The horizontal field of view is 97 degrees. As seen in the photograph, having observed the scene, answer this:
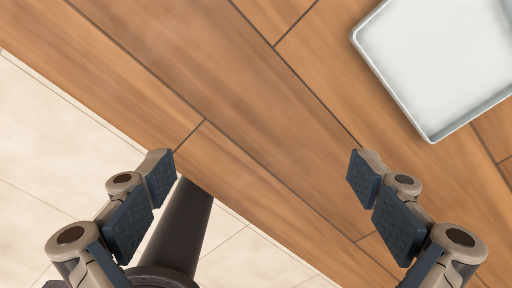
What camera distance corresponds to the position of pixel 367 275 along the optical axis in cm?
49.2

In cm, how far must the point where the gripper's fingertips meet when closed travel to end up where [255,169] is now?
22.4

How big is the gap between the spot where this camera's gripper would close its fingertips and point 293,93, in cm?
18.7

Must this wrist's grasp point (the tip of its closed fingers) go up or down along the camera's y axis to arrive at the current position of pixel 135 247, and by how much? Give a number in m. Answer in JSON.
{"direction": "down", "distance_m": 0.033}

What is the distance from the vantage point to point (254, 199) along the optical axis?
392 millimetres

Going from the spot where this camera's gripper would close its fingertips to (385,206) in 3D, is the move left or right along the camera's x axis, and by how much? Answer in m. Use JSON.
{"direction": "right", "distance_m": 0.054}

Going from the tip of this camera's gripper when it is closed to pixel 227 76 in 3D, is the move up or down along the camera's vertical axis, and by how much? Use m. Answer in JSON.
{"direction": "up", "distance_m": 0.099}

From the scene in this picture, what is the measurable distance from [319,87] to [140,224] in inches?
10.38

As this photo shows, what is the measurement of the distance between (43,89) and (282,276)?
79.19 inches

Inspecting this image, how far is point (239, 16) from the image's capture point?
26.0 centimetres

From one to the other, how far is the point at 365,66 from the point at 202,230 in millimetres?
470

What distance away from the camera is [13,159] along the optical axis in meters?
1.339

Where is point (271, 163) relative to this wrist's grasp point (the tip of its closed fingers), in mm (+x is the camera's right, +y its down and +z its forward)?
(21, 19, 216)

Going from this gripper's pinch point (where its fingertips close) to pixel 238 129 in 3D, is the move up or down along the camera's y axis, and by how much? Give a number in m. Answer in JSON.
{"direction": "up", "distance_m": 0.033}

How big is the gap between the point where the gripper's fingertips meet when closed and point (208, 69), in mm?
194

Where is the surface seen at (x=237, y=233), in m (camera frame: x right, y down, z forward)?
(-0.133, 0.642, 1.622)

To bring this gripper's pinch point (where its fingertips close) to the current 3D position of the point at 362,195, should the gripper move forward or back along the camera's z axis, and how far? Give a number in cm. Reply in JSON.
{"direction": "back", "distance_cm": 1.8}

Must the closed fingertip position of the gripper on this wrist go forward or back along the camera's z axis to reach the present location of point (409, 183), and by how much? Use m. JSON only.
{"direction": "back", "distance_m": 0.038}

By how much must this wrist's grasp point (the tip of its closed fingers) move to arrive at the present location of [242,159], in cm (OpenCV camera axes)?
(-2.4, 1.2, 21.3)

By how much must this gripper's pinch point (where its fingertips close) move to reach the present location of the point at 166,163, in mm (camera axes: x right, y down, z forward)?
(-54, -1, -12)
